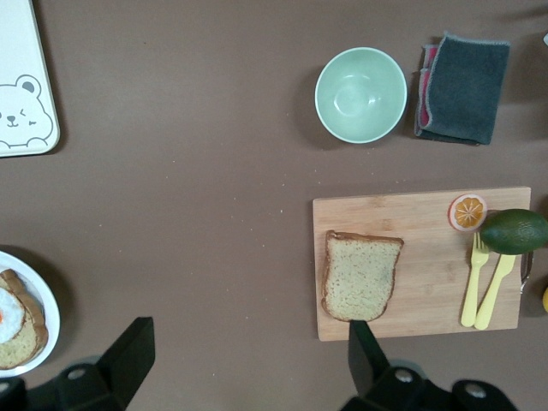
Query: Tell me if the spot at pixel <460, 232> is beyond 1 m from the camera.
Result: no
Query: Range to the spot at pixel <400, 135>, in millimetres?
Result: approx. 491 mm
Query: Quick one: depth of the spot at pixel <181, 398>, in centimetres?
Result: approx. 58.3 cm
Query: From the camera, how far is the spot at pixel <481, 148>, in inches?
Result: approx. 19.5 in
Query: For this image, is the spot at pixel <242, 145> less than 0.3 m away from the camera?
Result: no
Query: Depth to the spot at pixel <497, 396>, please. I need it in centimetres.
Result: approx. 9.4 cm
